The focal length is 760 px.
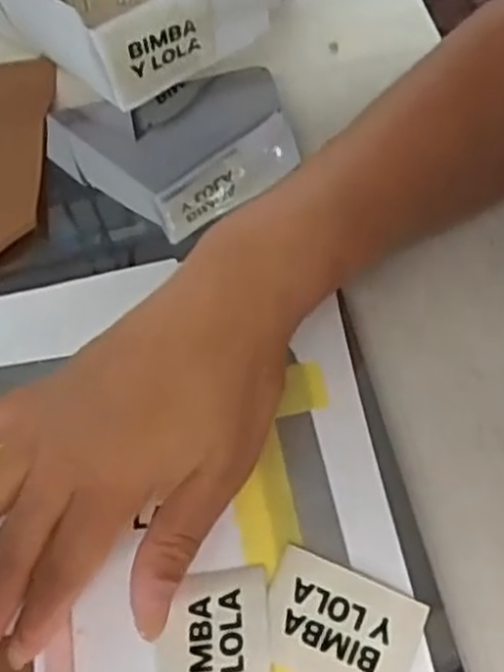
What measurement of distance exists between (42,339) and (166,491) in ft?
0.439

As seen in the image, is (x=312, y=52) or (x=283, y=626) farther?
(x=312, y=52)

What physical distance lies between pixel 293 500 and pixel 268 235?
10.9cm

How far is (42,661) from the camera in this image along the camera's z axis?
0.982 ft

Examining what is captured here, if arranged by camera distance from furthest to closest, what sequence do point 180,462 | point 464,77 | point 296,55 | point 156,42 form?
1. point 296,55
2. point 156,42
3. point 464,77
4. point 180,462

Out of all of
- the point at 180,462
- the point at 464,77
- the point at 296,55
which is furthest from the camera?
the point at 296,55

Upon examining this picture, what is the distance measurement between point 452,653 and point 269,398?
11.9 cm

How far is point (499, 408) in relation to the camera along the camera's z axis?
34.6 cm

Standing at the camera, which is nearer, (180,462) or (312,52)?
(180,462)

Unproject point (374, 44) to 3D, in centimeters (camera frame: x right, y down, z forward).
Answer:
(8.2, -19.5, 49.5)

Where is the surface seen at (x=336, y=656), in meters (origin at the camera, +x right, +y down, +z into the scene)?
(0.031, 0.118, 0.285)

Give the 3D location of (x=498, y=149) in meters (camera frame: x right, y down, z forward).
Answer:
(0.117, -0.089, 0.351)

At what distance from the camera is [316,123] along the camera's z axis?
47.7 cm

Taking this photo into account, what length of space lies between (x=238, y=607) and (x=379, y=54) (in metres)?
0.364

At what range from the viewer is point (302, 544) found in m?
0.308

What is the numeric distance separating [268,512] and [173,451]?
2.41 inches

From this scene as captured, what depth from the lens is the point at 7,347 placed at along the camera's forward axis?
377 mm

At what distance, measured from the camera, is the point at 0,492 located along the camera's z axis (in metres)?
0.289

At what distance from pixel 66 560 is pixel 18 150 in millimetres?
255

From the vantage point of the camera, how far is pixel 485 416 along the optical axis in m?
0.345

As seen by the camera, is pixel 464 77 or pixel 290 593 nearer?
pixel 290 593

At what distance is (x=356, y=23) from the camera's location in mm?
489

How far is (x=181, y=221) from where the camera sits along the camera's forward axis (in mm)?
487
